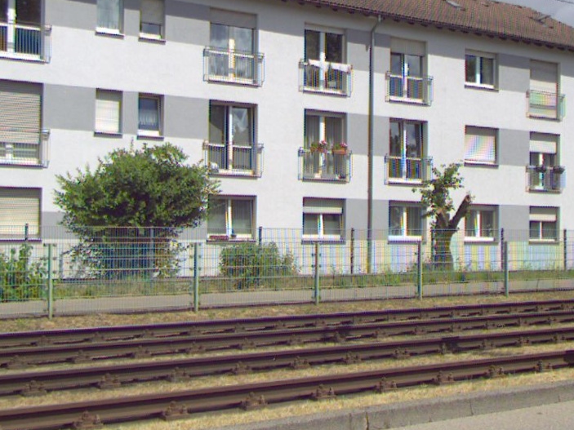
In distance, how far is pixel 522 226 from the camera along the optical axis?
31354mm

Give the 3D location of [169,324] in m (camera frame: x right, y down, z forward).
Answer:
(-1.75, 1.55, 11.85)

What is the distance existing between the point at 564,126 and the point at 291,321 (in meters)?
23.2

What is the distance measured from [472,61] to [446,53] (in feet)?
5.01

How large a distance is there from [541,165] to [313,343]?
24958mm

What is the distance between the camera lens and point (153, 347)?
1005 centimetres

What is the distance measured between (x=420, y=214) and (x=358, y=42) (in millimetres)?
6231

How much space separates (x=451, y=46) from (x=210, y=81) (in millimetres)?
10020

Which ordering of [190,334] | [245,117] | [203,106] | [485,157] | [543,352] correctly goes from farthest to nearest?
[485,157], [245,117], [203,106], [190,334], [543,352]

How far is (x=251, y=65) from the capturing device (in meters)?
25.3

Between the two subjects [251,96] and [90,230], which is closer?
[90,230]

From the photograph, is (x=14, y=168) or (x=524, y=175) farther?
(x=524, y=175)

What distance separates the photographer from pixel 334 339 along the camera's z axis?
379 inches

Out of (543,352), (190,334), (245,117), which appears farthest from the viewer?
(245,117)

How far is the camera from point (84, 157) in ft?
73.2

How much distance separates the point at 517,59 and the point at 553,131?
3.34m

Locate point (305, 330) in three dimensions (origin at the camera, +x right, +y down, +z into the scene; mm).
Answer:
(252, 1537, 11185)

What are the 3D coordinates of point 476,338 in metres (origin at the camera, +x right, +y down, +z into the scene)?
(2.49, 1.55, 10.70)

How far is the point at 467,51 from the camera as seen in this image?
31867 millimetres

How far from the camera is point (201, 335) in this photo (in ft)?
34.1

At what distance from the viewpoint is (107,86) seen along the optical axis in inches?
902

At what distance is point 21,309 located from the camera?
39.4 ft

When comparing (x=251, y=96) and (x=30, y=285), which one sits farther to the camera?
(x=251, y=96)
